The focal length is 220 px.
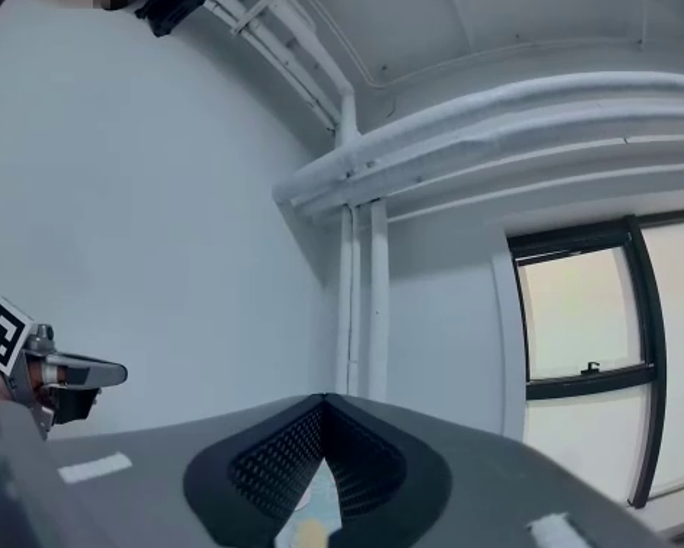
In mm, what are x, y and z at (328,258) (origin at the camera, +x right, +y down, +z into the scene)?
(-96, -119, 1605)

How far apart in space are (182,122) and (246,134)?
1.325 feet

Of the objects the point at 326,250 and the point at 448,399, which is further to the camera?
the point at 326,250

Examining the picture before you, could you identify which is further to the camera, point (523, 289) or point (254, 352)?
point (523, 289)

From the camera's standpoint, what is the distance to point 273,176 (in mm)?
1287

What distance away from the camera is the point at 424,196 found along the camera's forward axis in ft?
4.309

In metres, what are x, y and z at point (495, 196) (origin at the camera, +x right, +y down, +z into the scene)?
(0.876, -0.445, 1.090)

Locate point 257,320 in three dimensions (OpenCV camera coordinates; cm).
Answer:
(-42.0, 23.1, 102.6)

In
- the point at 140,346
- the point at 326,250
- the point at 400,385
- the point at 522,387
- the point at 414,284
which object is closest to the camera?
the point at 140,346

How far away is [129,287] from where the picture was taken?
0.567 m

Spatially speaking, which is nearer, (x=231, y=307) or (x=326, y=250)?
(x=231, y=307)

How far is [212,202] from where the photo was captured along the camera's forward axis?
2.985ft

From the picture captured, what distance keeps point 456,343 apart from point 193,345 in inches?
47.32

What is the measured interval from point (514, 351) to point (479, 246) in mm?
555

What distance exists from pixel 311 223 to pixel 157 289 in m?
1.093

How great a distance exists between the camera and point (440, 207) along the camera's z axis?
4.126 feet

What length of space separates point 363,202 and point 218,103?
1034mm

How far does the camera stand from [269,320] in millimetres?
1087

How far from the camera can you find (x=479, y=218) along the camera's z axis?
1.114 meters

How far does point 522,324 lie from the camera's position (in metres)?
0.858

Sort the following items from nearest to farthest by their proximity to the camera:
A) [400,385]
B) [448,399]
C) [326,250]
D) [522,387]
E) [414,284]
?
[522,387] → [448,399] → [400,385] → [414,284] → [326,250]

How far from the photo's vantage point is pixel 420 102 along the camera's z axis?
4.425 ft

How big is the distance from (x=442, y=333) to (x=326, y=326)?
73.0 cm
